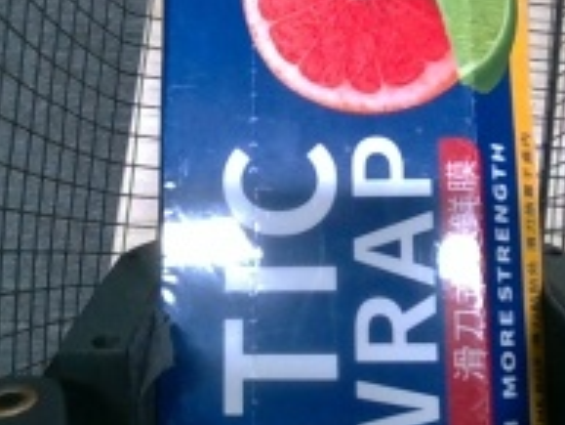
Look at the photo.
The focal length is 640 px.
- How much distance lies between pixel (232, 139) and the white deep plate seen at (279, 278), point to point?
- I can't tell, because I don't see any white deep plate.
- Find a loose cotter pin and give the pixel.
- There isn't a loose cotter pin in this view.
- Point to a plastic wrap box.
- (335, 256)
